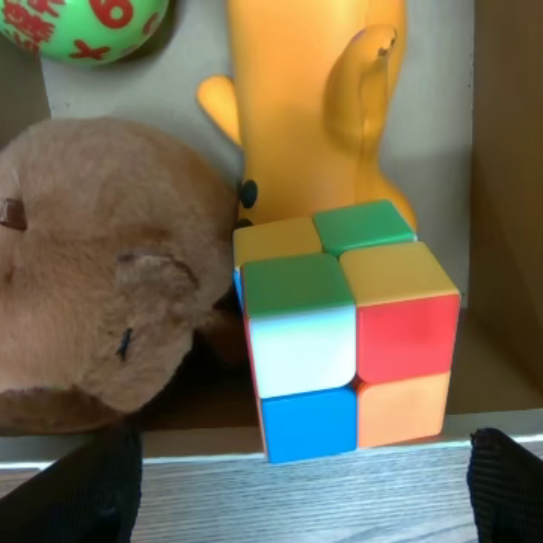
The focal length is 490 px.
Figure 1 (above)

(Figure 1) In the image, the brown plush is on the left.
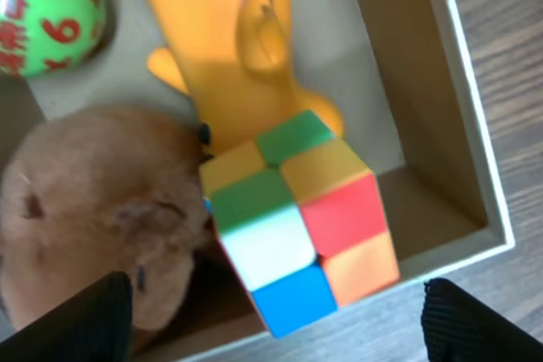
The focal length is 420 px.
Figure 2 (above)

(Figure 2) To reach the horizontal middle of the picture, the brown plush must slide right.
